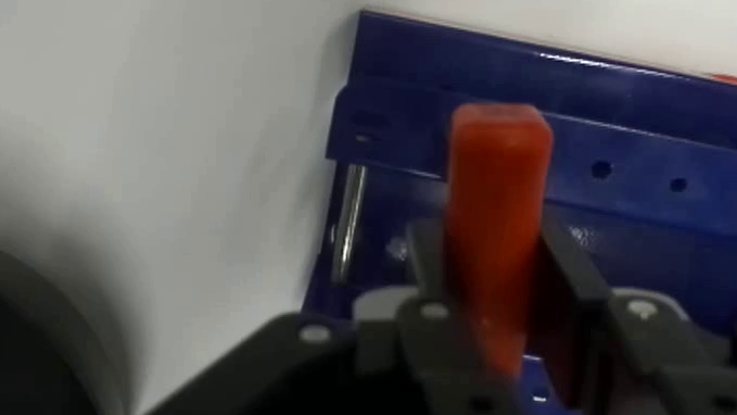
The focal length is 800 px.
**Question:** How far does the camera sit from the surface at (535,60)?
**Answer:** around 11.6 inches

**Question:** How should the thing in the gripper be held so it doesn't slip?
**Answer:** Firmly, by its sides.

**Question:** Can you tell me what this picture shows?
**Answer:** A dark gripper holds a blurry red-orange object above a glossy blue piece with holes and a silver rod, on a pale surface.

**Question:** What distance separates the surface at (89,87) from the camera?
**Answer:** around 13.4 inches

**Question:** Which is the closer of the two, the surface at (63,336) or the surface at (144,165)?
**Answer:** the surface at (63,336)

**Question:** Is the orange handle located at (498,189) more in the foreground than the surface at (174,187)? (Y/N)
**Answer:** Y

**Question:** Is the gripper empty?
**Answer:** No, it isn't empty.

